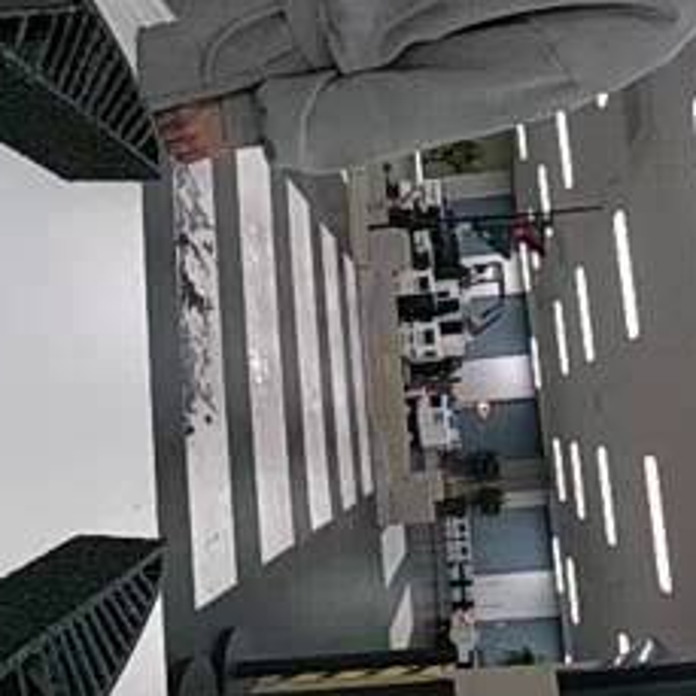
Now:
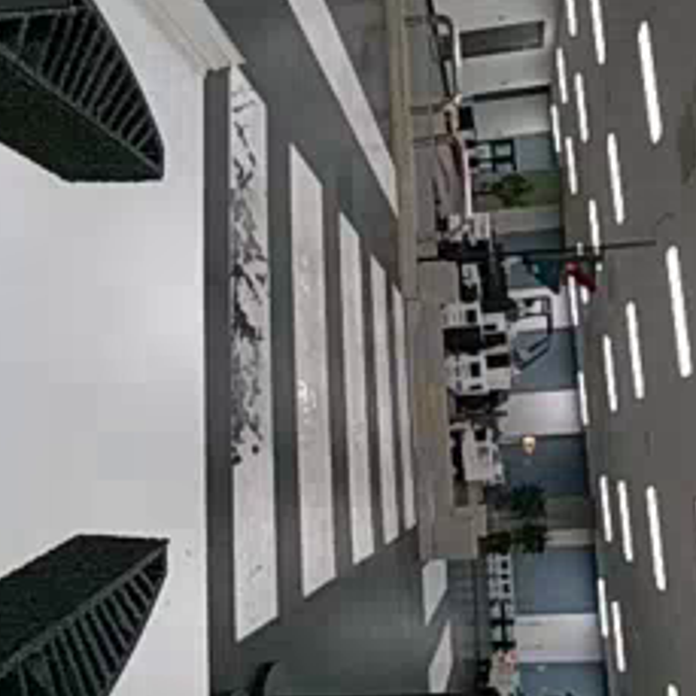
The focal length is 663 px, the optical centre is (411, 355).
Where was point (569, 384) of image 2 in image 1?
[522, 349]
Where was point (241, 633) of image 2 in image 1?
[200, 601]
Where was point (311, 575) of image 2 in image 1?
[270, 543]
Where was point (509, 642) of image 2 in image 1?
[467, 602]
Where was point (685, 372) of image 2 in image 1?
[632, 334]
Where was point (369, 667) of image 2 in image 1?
[330, 630]
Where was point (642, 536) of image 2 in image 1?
[594, 494]
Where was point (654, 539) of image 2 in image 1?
[606, 497]
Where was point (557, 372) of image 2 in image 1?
[510, 338]
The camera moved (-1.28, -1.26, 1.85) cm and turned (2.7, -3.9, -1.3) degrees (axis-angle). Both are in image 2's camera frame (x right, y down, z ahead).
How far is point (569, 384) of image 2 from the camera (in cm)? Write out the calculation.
In image 1: (522, 349)
Lens distortion: small
With the camera's turn undone = (522, 349) rotated by (-2.7, 3.9, 1.3) degrees = (569, 383)
Parallax in y = 383 - 384 = -1 px, too small to triangulate
Depth ≈ 1484.5 cm
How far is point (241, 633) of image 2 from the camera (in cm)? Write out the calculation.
In image 1: (200, 601)
Lens distortion: small
With the camera's turn undone = (200, 601) rotated by (-2.7, 3.9, 1.3) degrees = (239, 628)
Parallax in y = 628 - 633 = -5 px, too small to triangulate
Depth ≈ 236.1 cm
